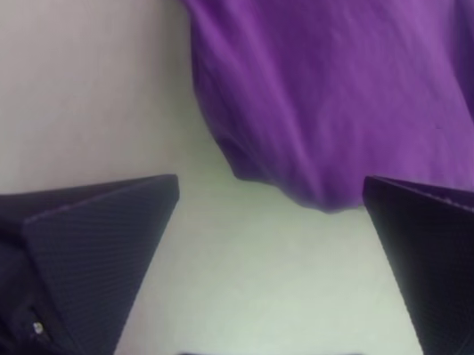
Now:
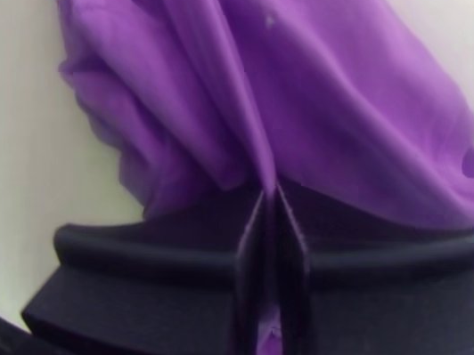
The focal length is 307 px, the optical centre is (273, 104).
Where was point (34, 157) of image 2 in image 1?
[140, 18]
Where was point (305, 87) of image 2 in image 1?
[457, 19]
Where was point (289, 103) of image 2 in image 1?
[450, 25]
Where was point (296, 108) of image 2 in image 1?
[453, 29]
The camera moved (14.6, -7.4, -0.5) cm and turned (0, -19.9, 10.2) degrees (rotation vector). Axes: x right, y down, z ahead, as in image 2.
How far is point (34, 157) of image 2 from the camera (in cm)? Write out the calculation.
Same point in image 1: (140, 18)
Lens distortion: too large to triangulate
Estimated depth ≈ 16.5 cm
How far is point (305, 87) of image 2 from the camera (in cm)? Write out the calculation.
Same point in image 1: (457, 19)
Lens distortion: too large to triangulate
Estimated depth ≈ 12.4 cm
